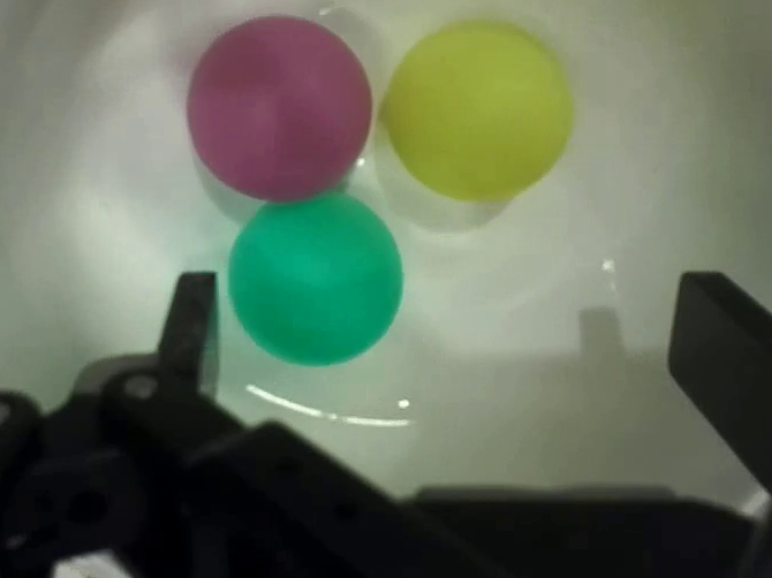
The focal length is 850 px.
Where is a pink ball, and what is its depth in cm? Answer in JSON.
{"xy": [281, 90], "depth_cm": 16.9}
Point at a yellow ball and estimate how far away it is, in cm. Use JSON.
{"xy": [476, 105], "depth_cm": 17.9}
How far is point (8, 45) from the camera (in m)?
0.139
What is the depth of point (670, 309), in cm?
20.2
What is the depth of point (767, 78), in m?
0.175
